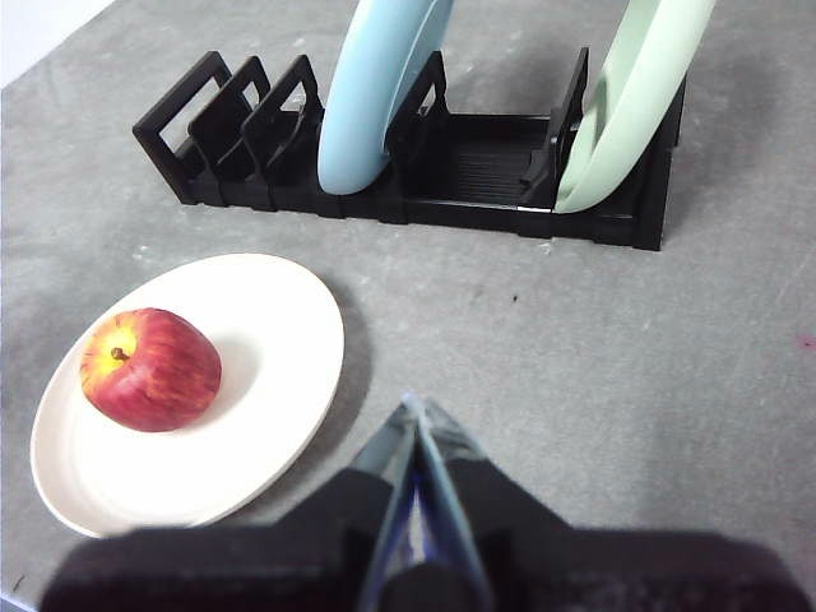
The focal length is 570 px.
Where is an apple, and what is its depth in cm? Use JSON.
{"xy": [151, 369], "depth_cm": 31.3}
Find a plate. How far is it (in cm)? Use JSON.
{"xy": [109, 478], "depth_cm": 34.4}
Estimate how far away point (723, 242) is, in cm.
36.0
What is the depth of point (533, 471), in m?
0.298
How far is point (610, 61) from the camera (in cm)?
41.6
